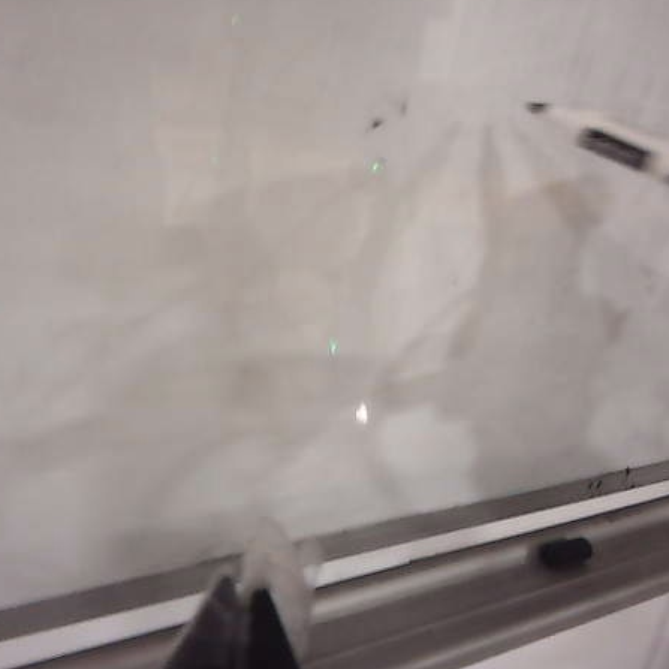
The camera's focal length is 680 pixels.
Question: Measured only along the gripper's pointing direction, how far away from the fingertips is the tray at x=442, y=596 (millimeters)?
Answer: Something like 221 mm.

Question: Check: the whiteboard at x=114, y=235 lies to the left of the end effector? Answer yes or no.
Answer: yes

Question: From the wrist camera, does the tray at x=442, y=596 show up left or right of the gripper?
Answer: It's right for the tray at x=442, y=596.

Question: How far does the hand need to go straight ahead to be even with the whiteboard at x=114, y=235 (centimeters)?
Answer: The whiteboard at x=114, y=235 is 18.6 cm ahead.

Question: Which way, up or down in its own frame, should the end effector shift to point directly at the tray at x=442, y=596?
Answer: It's down in the gripper's frame.

